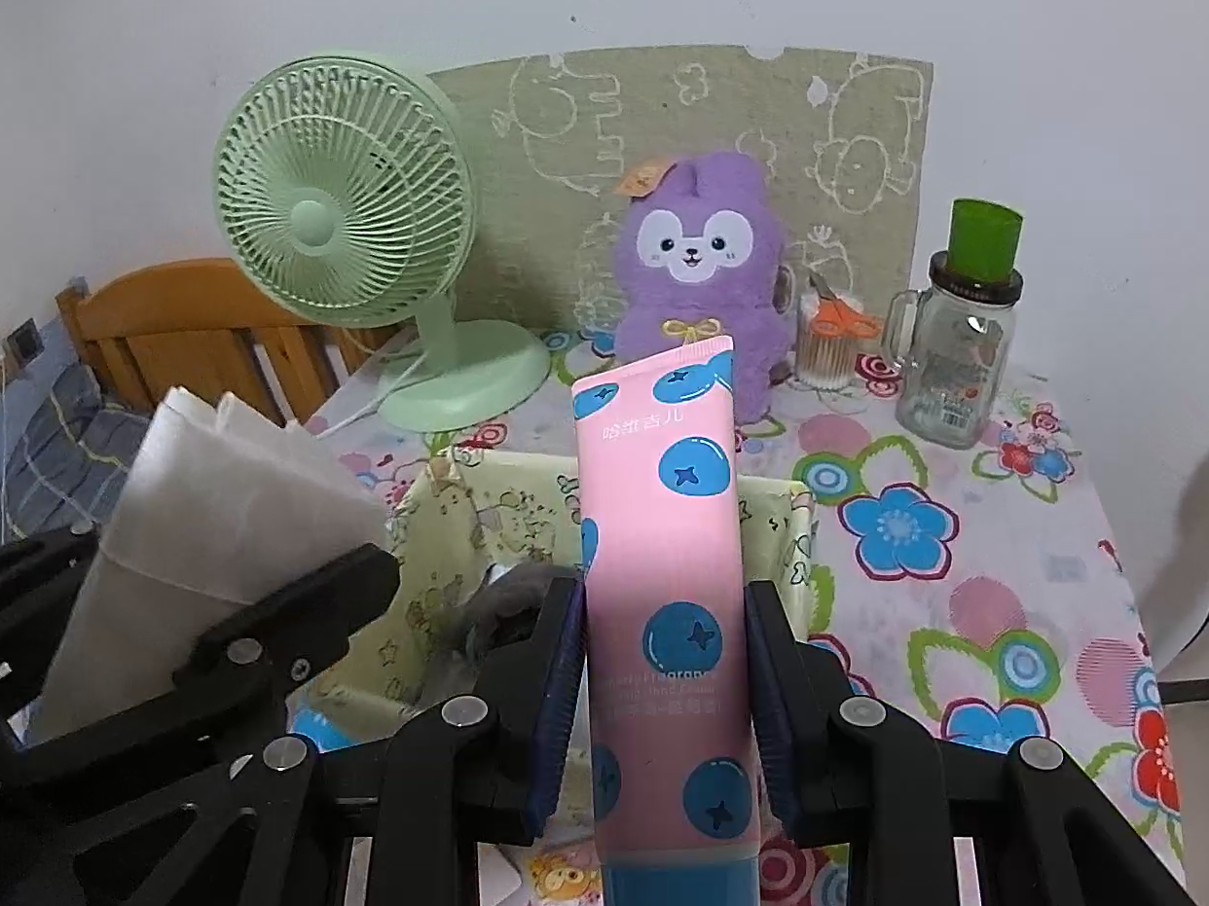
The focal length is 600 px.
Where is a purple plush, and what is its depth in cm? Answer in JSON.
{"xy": [696, 256], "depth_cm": 44.6}
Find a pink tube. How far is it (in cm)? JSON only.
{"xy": [675, 792], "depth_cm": 8.9}
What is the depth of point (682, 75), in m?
0.44
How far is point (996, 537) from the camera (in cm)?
36.8
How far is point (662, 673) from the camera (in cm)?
9.8
